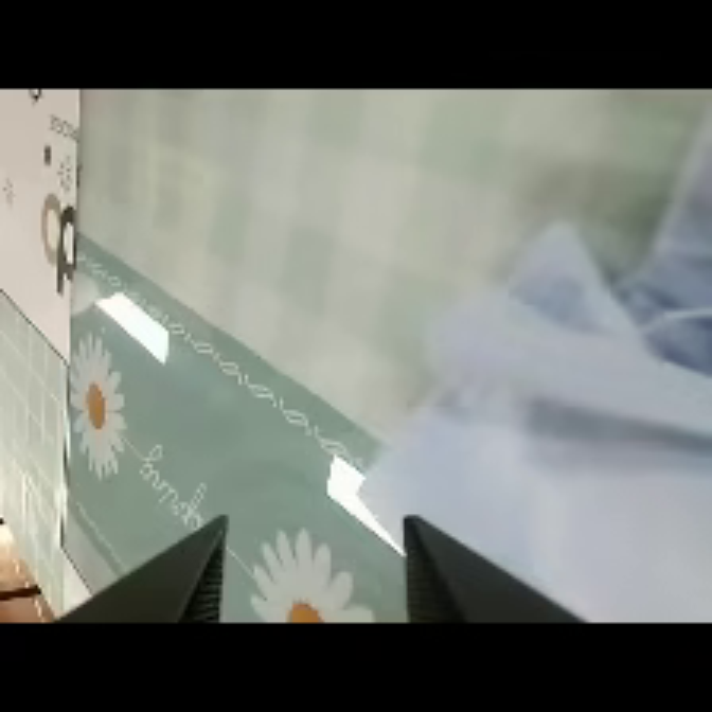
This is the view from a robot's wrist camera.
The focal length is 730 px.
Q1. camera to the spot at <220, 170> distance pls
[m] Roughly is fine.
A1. about 0.43 m

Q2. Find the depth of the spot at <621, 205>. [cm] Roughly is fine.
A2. about 23 cm

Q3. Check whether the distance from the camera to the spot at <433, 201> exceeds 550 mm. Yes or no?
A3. no

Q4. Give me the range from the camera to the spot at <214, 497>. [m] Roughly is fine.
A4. about 0.49 m

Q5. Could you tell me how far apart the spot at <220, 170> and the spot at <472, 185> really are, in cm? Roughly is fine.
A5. about 20 cm

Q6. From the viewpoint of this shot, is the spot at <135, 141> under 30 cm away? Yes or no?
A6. no

